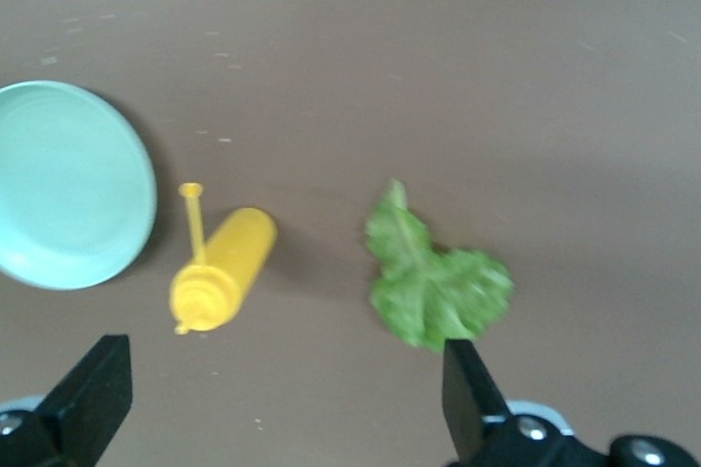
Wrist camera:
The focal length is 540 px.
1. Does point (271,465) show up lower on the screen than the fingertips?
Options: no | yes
yes
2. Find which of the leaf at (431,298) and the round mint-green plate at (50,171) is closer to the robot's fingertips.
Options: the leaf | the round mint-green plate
the leaf
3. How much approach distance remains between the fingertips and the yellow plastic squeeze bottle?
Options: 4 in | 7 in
7 in
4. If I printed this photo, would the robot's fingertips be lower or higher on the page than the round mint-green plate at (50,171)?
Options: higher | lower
lower
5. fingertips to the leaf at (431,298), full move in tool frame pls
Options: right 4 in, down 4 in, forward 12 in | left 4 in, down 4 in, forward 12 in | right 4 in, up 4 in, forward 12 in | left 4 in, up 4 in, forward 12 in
right 4 in, down 4 in, forward 12 in
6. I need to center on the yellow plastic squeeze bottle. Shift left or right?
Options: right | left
left
